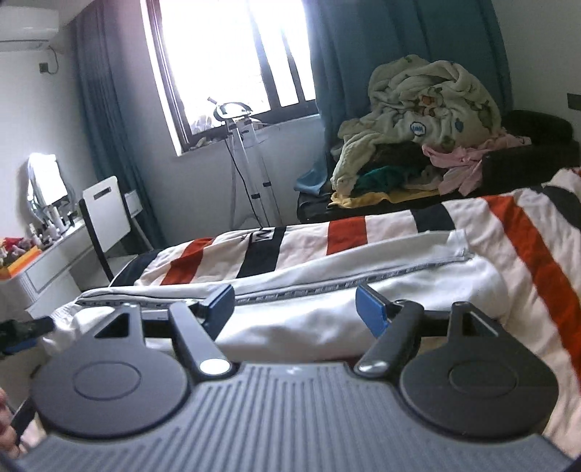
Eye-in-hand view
The range from the camera to the spot at (199, 234) is 1976 millimeters.
Relative to the spot at (471, 131), the spot at (281, 69) is further back by 587 millimeters.
From the look of it, the spot at (494, 136) is 1023 millimeters from the camera.
Comparing how far the spot at (295, 254) and the spot at (431, 236) are from the camera, the farther is the spot at (295, 254).
The segment joining the spot at (295, 254) and the spot at (494, 136) has a length of 1179 millimeters.
The spot at (281, 69) and the spot at (431, 236) are 1608 millimeters apart.
